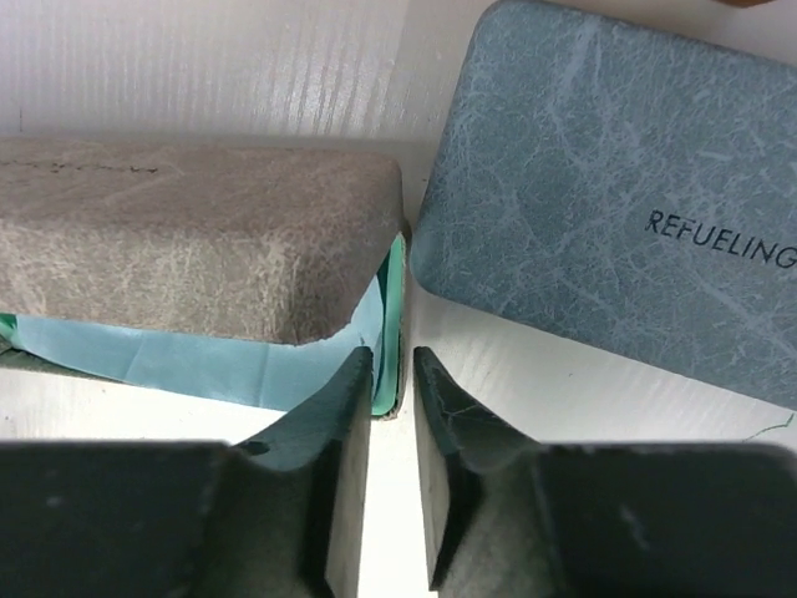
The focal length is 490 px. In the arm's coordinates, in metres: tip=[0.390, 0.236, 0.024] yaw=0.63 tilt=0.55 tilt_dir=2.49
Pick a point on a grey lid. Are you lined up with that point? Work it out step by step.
Grey lid: pixel (219, 242)
Going straight down, the gripper lands at: (392, 355)
Gap right in the picture ≈ -0.011 m
Gap up in the picture ≈ 0.053 m
Picture right, in the arm's axes = (cos(yaw), sin(yaw)) = (cos(0.63), sin(0.63)) = (0.808, 0.589)
Picture up, in the arm's axes = (-sin(yaw), cos(yaw)) = (-0.589, 0.808)
Move = gap right × picture right + gap up × picture up = -0.011 × (0.808, 0.589) + 0.053 × (-0.589, 0.808) = (-0.040, 0.036) m
Target = tip + move = (0.390, 0.236) + (-0.040, 0.036) = (0.350, 0.272) m
Distance to move = √((-0.040)² + 0.036²) = 0.054 m
Lined up (within 0.02 m)? 0.054 ≥ 0.02, so no
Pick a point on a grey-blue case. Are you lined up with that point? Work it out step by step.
Grey-blue case: pixel (610, 206)
Going straight down, the gripper lands at: (392, 355)
Gap right in the picture ≈ 0.051 m
Gap up in the picture ≈ 0.052 m
Picture right, in the arm's axes = (cos(yaw), sin(yaw)) = (cos(0.63), sin(0.63)) = (0.808, 0.589)
Picture up, in the arm's axes = (-sin(yaw), cos(yaw)) = (-0.589, 0.808)
Move = gap right × picture right + gap up × picture up = 0.051 × (0.808, 0.589) + 0.052 × (-0.589, 0.808) = (0.011, 0.072) m
Target = tip + move = (0.390, 0.236) + (0.011, 0.072) = (0.401, 0.308) m
Distance to move = √(0.011² + 0.072²) = 0.073 m
Lined up (within 0.02 m)? 0.073 ≥ 0.02, so no
